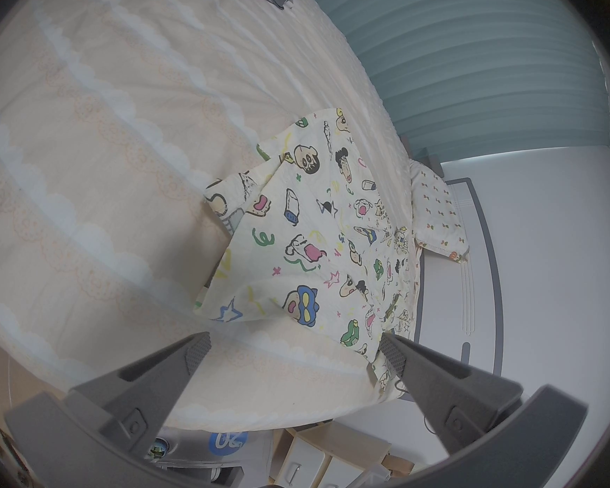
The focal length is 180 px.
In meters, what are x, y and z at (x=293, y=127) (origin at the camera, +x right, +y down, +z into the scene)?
(-0.012, -0.137, 0.193)

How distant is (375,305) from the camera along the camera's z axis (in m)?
0.30

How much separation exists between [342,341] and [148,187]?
0.864 ft

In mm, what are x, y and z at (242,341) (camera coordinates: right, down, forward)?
(-50, 79, 130)

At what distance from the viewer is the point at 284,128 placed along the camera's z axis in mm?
189

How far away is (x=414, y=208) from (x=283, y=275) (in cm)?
99.2

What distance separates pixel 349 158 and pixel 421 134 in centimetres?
155.2

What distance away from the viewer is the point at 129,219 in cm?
8.0

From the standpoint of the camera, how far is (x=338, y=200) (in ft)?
0.88

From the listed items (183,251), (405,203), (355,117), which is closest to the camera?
(183,251)

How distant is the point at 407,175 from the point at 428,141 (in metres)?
0.84

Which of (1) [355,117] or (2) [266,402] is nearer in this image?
(2) [266,402]

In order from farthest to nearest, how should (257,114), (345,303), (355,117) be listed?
(355,117) → (345,303) → (257,114)

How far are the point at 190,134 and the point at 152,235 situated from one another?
0.08 m

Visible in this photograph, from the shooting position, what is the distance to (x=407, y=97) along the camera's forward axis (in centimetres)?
103.3

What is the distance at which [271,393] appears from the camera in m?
0.14

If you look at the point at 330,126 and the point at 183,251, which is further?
the point at 330,126

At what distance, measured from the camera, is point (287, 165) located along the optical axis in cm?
16.6

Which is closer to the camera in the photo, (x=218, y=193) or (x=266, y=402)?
(x=218, y=193)

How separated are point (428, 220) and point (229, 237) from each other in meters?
1.01

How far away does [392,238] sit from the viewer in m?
0.44

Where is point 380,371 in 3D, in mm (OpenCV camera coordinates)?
(168, 275, 328)

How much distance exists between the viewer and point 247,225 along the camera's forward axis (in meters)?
0.13
